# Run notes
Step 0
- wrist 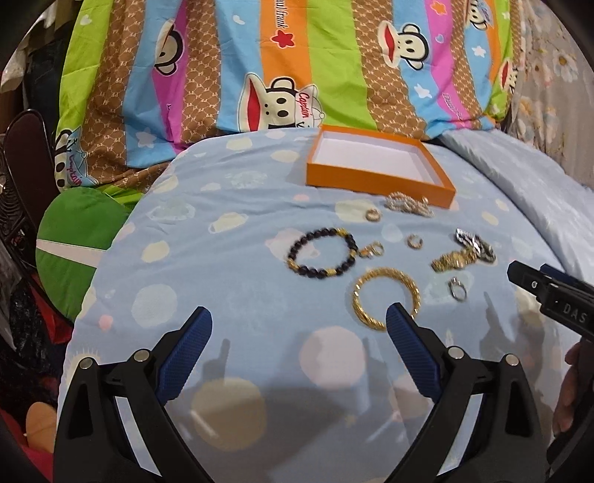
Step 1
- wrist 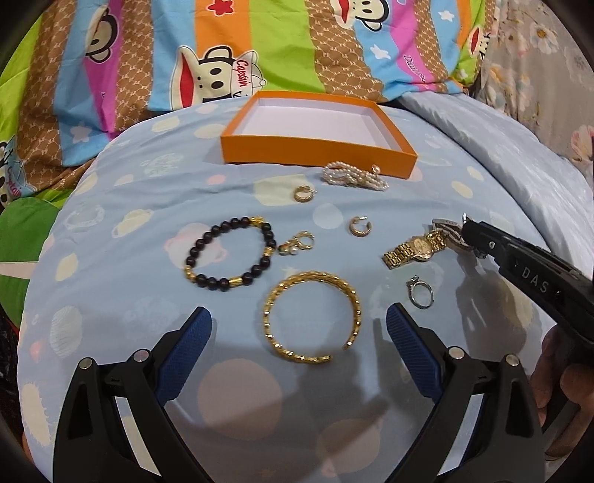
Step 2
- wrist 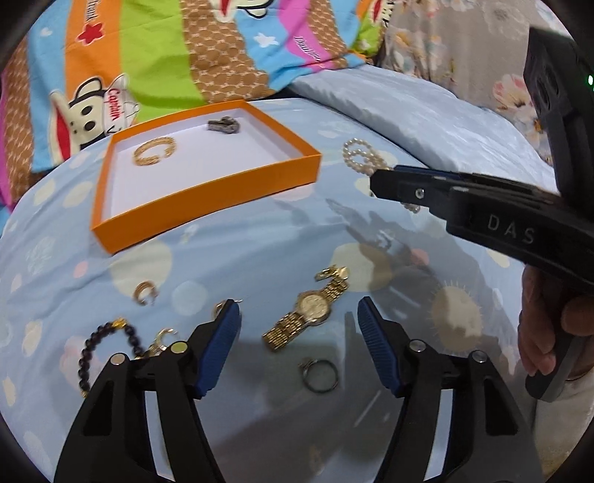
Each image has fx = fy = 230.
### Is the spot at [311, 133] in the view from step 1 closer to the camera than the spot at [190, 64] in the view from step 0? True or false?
true

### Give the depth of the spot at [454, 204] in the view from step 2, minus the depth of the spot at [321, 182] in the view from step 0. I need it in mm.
-218 mm

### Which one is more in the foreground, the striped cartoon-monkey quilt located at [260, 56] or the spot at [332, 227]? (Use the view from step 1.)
the spot at [332, 227]

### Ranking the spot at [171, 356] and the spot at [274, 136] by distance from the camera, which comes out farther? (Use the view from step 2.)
the spot at [274, 136]

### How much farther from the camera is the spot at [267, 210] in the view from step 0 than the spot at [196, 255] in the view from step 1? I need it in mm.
104 mm

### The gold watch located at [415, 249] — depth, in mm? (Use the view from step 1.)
160 mm

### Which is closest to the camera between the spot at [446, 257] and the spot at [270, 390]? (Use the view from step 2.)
the spot at [270, 390]

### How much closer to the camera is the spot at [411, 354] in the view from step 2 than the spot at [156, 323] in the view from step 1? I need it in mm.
51 mm

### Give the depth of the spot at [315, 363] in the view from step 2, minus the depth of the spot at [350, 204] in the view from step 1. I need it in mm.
-75 mm

